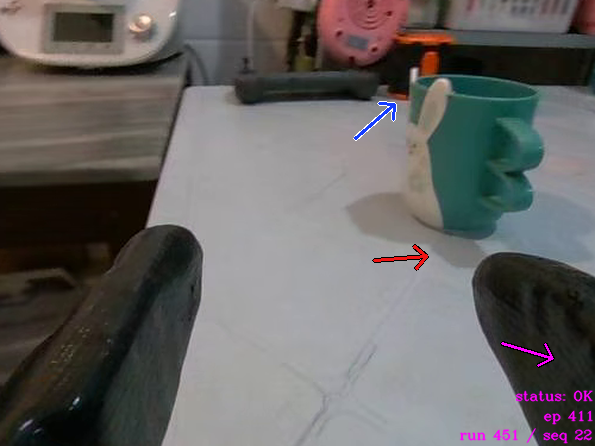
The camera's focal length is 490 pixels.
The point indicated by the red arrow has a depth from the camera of 0.307 m.
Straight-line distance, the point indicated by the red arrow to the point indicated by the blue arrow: 0.403 m.
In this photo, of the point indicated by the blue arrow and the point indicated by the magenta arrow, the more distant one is the point indicated by the blue arrow.
